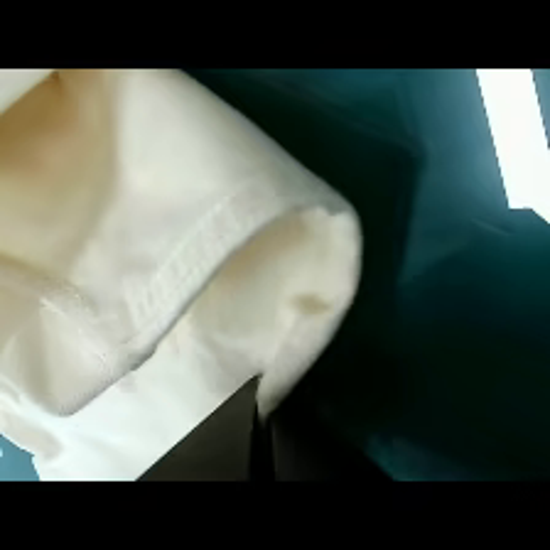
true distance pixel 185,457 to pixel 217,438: 0.011 m
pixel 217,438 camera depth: 0.123 m
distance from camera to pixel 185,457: 0.113 m
